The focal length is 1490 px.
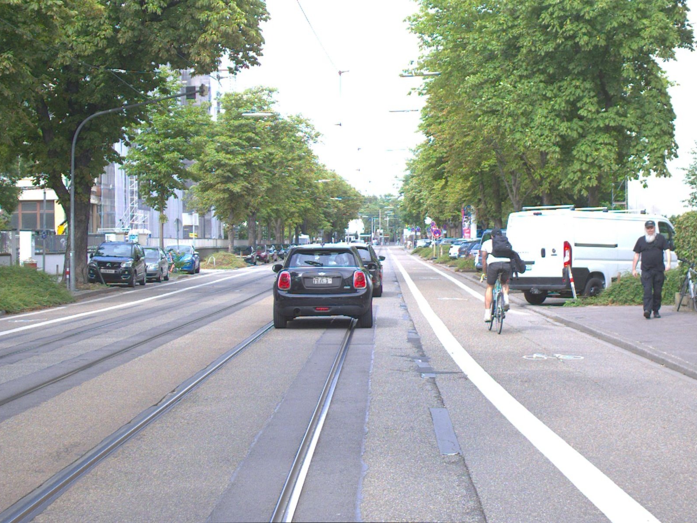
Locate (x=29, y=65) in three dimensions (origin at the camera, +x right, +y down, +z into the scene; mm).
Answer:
(-8189, -5002, 38182)

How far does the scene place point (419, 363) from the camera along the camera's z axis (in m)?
18.5

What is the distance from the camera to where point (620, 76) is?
4534cm

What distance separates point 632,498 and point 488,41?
41.5 metres

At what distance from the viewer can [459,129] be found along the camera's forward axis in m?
71.4

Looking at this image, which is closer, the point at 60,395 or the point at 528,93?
the point at 60,395

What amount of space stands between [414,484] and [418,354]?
35.0 feet

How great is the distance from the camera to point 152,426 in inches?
489

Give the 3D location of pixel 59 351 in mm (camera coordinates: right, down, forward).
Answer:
(-4013, 1235, 20711)

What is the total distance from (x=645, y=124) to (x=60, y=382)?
3102 cm

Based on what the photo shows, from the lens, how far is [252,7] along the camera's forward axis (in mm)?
42698

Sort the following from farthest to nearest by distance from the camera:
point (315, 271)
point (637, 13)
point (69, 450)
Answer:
1. point (637, 13)
2. point (315, 271)
3. point (69, 450)

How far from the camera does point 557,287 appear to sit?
1381 inches

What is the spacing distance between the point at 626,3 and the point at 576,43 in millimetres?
2060

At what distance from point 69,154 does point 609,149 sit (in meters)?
17.1

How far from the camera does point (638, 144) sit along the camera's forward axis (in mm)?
47018

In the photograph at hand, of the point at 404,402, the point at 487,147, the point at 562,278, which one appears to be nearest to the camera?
the point at 404,402

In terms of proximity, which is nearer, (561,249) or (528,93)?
(561,249)

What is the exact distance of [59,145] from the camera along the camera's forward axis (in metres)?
47.7

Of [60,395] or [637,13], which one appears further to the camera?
[637,13]

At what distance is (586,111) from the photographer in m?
46.0

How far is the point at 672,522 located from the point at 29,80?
32.0m

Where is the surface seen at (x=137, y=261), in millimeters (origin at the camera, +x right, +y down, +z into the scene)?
(-7542, -6, 53326)
